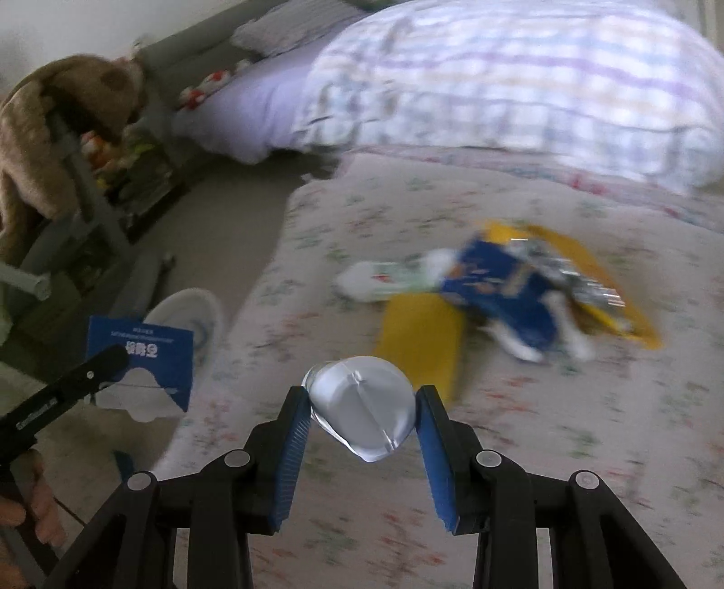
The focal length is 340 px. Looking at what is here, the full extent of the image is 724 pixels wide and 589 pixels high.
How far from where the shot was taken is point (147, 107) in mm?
1190

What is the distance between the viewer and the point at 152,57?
1.07 meters

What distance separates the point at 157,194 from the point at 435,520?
180.3cm

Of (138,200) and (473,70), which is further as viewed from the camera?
(138,200)

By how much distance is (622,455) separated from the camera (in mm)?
166

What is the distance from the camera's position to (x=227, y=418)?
0.29 m

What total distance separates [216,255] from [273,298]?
0.80 meters

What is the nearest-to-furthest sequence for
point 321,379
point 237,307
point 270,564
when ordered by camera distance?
point 321,379 → point 270,564 → point 237,307

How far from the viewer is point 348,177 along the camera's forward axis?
1.440ft

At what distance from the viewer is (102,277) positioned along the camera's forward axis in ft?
4.09

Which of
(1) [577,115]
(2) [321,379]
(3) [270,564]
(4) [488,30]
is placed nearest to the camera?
(2) [321,379]

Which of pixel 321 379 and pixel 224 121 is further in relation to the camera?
pixel 224 121

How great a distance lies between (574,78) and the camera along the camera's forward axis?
0.23 meters

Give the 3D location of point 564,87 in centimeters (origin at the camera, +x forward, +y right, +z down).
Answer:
(24.6, 20.4, -22.4)

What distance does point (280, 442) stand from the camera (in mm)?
72

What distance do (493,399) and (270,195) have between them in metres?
1.11

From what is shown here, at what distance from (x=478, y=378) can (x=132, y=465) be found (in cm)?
86.5

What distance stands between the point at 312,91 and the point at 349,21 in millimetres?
1484

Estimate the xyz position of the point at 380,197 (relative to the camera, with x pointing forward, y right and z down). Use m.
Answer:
(0.395, 0.020, -0.132)

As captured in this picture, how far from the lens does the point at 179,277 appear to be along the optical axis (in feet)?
3.42

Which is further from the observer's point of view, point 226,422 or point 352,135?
point 352,135

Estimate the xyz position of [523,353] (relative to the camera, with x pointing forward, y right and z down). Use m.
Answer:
(0.219, 0.113, 0.033)

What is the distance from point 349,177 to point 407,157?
0.272 feet
